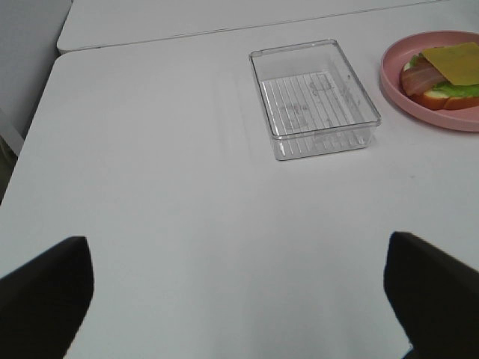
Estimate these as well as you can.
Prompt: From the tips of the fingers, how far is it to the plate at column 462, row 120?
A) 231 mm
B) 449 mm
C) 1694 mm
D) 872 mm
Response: B

